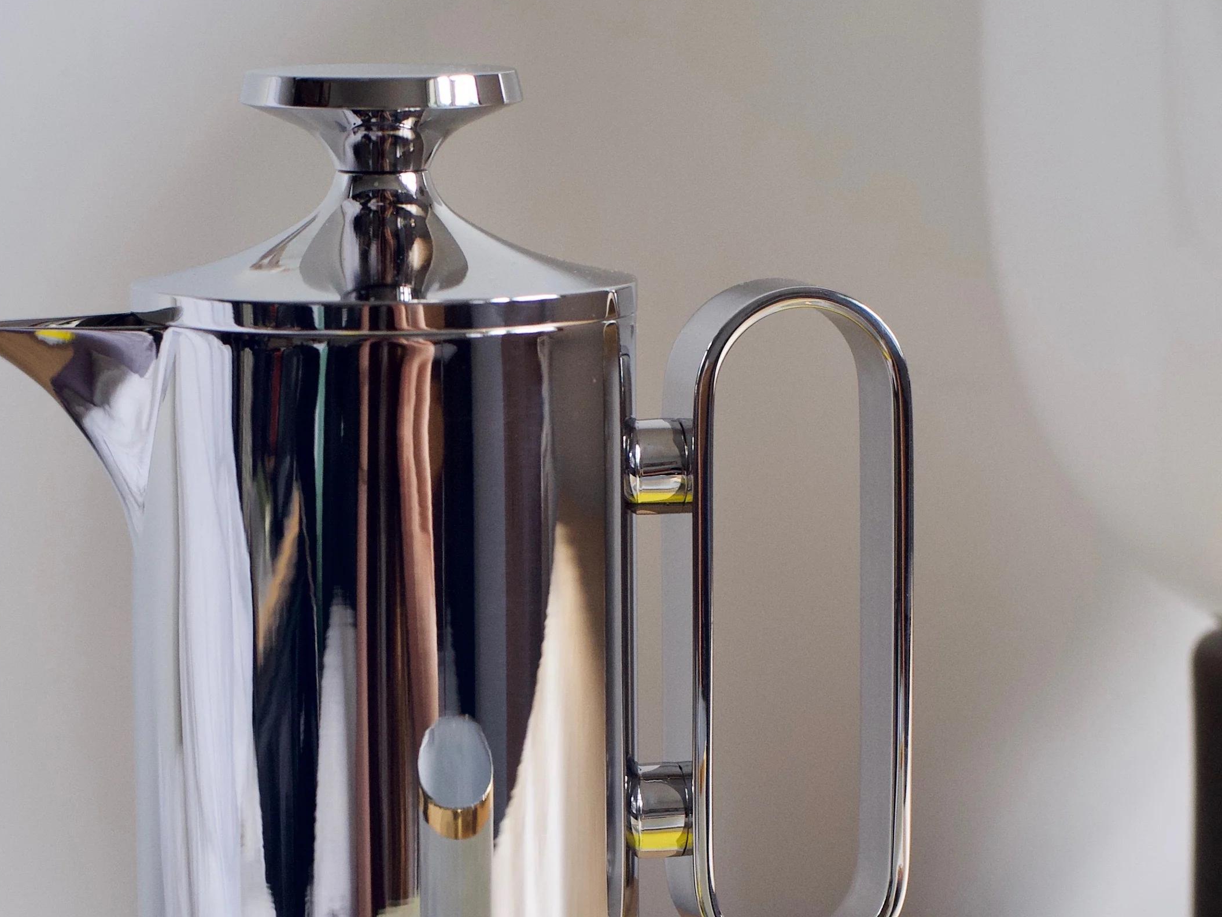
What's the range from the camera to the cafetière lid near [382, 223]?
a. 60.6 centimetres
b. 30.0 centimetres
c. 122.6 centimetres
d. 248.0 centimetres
a.
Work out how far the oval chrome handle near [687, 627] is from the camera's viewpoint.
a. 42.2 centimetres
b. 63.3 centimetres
b.
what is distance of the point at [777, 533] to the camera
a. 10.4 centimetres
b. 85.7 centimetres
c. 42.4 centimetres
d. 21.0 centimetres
b.
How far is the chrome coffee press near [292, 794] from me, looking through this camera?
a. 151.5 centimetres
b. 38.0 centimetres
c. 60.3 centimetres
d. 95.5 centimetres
c.
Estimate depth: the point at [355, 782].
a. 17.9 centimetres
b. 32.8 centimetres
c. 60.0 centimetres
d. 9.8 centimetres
c.
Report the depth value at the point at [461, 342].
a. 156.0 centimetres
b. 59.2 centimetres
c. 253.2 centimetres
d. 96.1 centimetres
b.
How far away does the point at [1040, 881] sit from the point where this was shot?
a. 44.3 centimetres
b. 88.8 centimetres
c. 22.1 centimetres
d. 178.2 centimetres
b.
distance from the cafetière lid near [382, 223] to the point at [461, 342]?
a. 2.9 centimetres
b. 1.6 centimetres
a.
